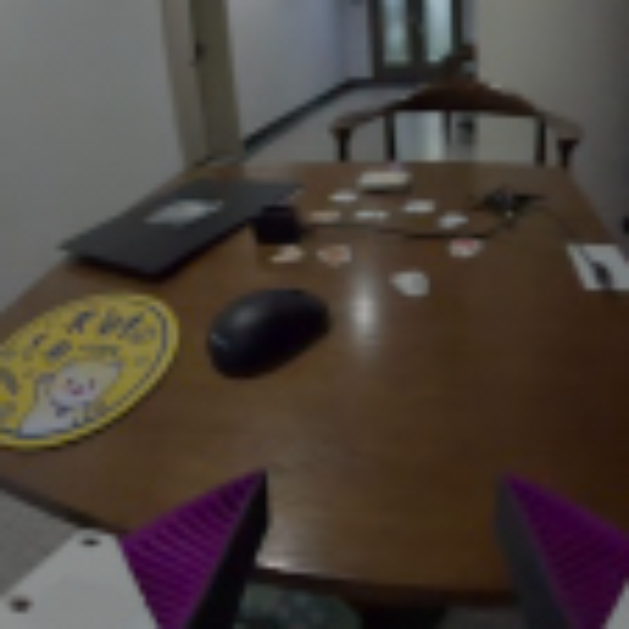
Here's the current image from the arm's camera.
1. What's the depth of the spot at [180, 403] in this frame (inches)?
Roughly 13.9 in.
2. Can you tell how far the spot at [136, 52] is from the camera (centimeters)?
Roughly 238.5 cm.
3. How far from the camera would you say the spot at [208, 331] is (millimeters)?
Roughly 393 mm.
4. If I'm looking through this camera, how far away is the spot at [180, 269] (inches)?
Roughly 21.5 in.
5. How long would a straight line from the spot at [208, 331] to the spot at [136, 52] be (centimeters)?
Roughly 268.2 cm.
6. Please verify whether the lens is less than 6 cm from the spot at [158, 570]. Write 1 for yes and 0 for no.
0
